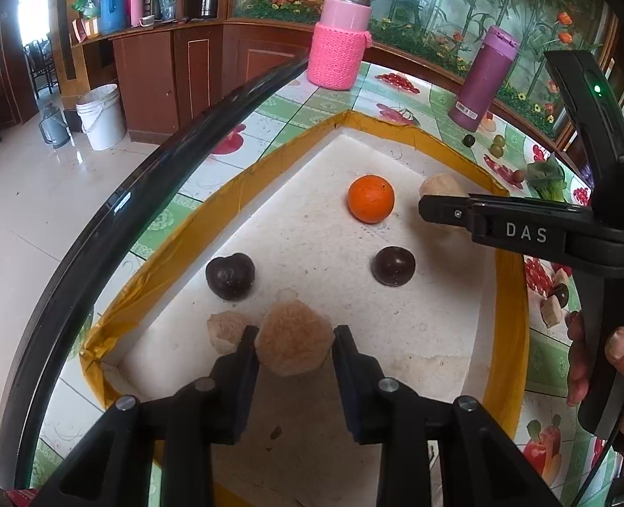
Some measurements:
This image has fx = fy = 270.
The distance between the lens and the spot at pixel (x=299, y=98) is 31 cm.
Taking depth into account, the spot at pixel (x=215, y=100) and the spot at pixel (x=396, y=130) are 135 cm apart.
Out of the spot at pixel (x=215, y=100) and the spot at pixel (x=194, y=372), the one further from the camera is the spot at pixel (x=215, y=100).
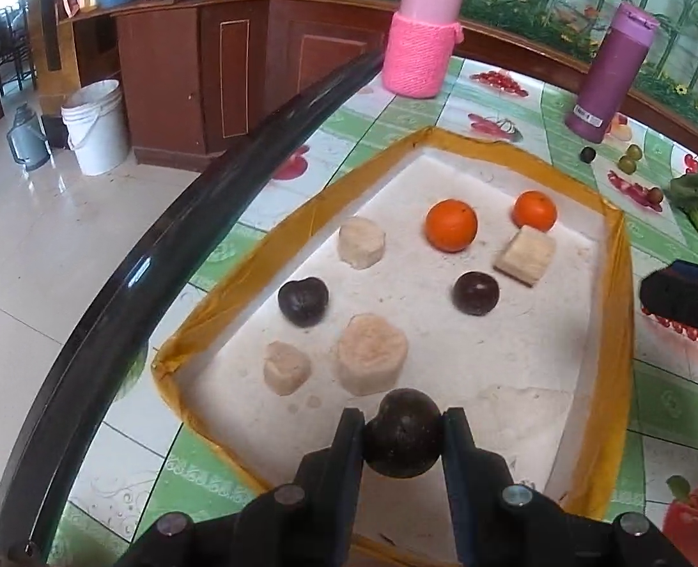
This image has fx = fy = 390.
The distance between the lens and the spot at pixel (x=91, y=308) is 22 cm.
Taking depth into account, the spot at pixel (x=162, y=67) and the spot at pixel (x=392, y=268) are 145 cm apart.
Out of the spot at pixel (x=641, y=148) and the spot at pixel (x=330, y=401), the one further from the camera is the spot at pixel (x=641, y=148).
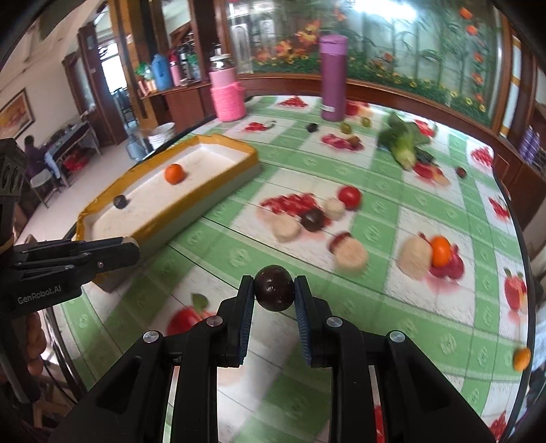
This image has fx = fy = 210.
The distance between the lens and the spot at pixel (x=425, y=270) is 17 cm.
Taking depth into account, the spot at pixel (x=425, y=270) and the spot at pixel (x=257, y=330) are 18 cm apart.
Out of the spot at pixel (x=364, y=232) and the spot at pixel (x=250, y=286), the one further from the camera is the spot at pixel (x=364, y=232).
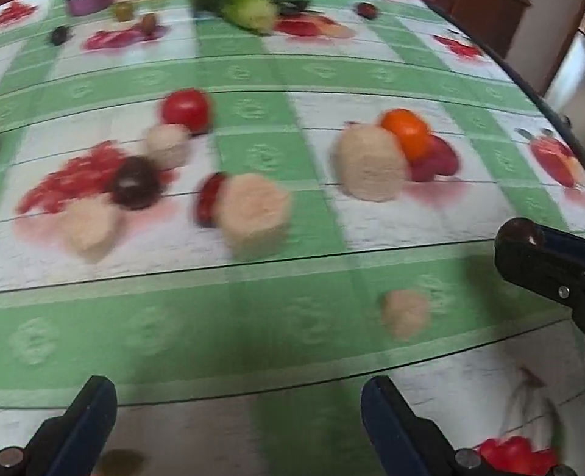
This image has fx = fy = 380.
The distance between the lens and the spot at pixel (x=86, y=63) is 27 cm.
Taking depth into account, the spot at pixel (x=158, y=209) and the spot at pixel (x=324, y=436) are 14 cm apart.
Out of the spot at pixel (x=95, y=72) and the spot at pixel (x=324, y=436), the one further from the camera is the spot at pixel (x=95, y=72).
